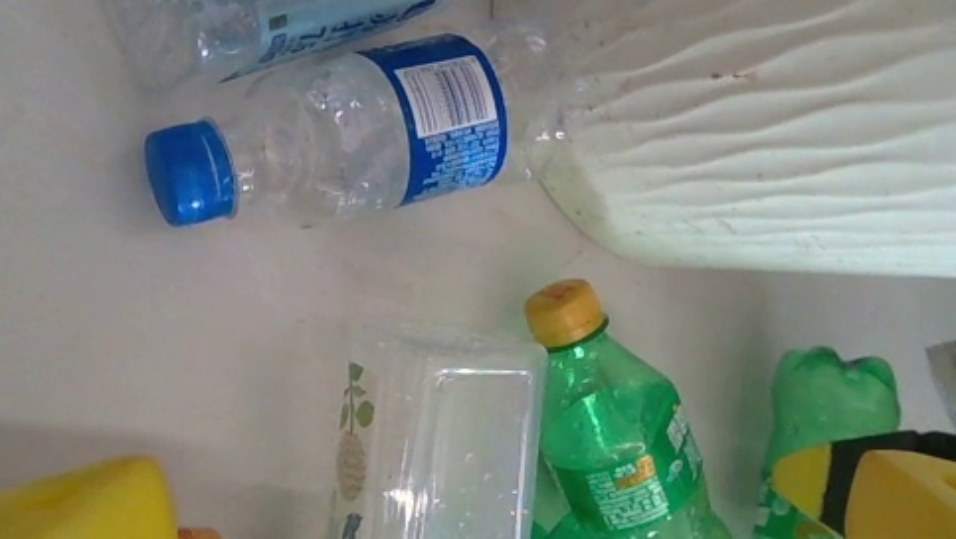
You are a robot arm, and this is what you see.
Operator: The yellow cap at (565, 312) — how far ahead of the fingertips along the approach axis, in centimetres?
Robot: 18.8
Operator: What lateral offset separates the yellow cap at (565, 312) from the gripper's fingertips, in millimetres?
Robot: 24 to the right
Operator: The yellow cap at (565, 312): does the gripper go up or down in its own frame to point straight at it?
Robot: down
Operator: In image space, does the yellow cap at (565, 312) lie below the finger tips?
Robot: no
